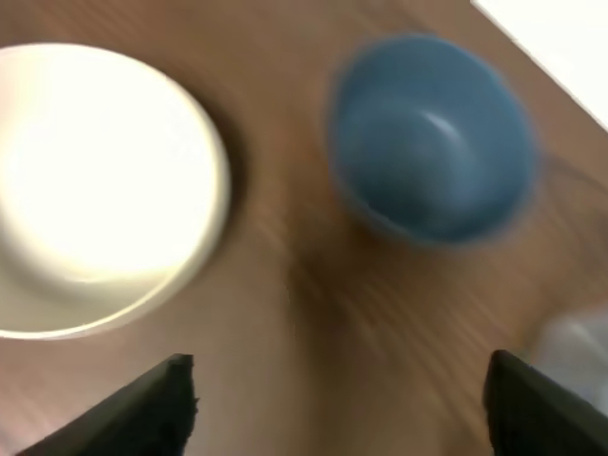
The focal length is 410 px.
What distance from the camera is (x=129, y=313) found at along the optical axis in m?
0.220

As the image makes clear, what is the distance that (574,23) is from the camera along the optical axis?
37.2 cm

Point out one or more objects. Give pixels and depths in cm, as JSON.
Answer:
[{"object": "cream bowl", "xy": [62, 190], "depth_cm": 29.1}, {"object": "blue bowl", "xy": [432, 139], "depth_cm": 36.4}]

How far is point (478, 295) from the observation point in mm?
337

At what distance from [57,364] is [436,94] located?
13.60 inches

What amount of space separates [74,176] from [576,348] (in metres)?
0.425

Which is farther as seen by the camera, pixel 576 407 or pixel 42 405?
pixel 42 405

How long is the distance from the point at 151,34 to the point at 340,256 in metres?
0.237

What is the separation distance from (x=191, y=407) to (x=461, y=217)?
0.943 ft

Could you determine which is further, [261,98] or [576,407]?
[261,98]

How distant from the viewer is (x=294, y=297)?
306 millimetres

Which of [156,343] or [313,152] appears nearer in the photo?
[156,343]

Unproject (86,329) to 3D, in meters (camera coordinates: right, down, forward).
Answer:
(-0.108, 0.051, 0.212)

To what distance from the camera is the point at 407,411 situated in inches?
11.74

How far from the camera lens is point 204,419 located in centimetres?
27.0

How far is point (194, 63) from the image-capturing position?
34.4cm

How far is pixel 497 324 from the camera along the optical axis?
0.333 m

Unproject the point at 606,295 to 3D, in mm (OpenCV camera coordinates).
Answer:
(284, 64, 365)
